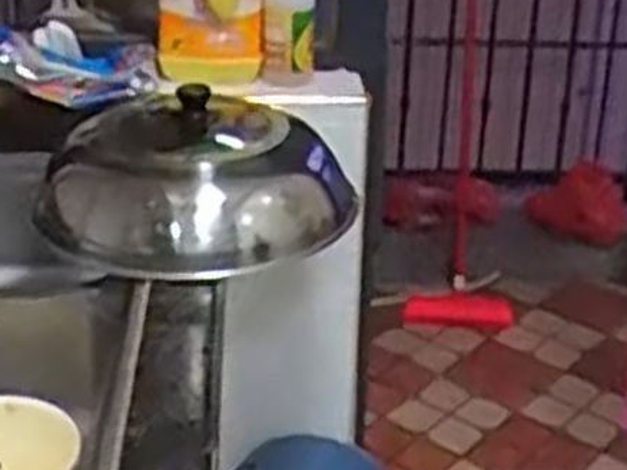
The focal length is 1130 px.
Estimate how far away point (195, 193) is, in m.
1.29
